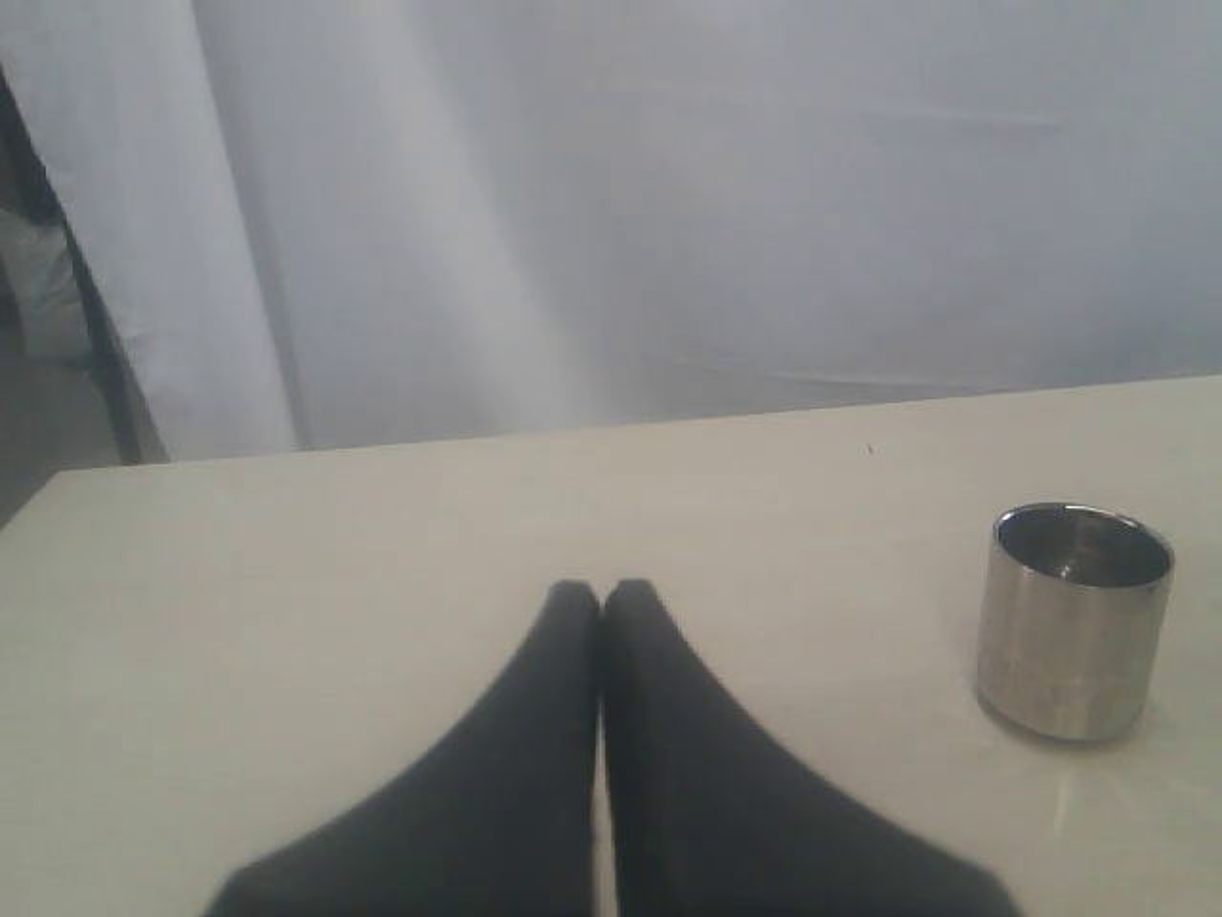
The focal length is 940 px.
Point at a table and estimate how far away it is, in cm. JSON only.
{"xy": [382, 554], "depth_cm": 57.3}
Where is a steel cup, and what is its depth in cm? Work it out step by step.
Position in the image: (1075, 621)
Opposite edges: (1048, 739), (1091, 509)
Span in pixels = √((1091 − 1048)² + (739 − 509)²) = 234 px
True span ≈ 9.7 cm
Depth = focal length × true span ÷ span in pixels = 940 × 9.7 ÷ 234 = 39.0 cm
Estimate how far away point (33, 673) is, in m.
0.48
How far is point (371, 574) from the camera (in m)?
0.55
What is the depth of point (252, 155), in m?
0.78
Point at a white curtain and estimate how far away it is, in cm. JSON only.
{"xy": [667, 190], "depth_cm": 82.8}
